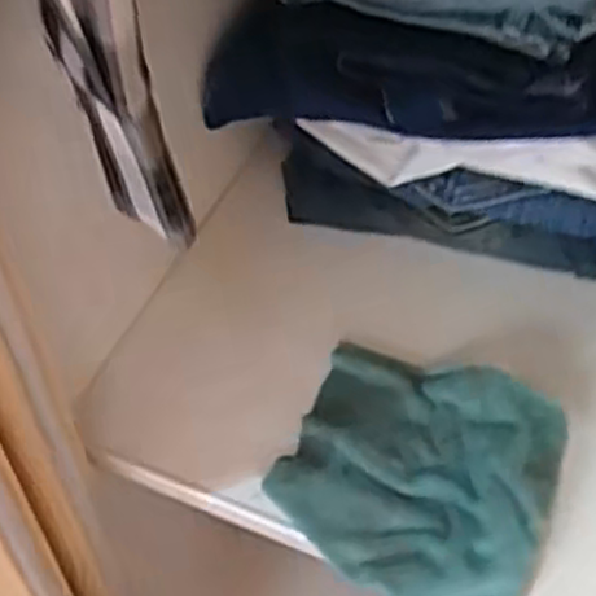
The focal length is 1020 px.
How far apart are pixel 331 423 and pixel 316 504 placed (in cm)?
5.3

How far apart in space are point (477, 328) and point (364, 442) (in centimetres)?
11.4

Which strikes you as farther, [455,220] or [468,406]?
[455,220]

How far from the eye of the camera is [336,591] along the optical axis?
0.92 m

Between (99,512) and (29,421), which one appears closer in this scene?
(29,421)

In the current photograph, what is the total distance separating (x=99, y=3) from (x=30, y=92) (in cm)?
21.8

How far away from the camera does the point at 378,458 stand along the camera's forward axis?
573mm

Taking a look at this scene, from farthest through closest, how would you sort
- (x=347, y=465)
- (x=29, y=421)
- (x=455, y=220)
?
1. (x=455, y=220)
2. (x=347, y=465)
3. (x=29, y=421)

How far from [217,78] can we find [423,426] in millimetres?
243

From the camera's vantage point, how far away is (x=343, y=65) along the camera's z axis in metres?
0.60

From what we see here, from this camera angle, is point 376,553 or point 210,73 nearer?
point 376,553

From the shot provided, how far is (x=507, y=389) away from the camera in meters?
0.58

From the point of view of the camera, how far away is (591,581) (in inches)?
21.20

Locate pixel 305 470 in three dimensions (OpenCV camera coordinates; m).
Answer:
(0.004, 0.097, 0.572)

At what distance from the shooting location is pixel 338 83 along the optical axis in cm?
60.3

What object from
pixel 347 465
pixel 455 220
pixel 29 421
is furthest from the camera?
pixel 455 220

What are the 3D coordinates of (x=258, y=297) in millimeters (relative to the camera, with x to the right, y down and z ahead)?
(-26, 0, 670)

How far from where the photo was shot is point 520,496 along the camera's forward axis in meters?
0.54

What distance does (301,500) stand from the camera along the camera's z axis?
0.56 metres

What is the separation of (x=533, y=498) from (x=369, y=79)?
0.26m

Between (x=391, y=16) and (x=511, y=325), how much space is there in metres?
0.20

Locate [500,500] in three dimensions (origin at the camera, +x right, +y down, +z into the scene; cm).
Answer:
(10.6, 10.6, 53.1)

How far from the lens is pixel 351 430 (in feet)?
1.93
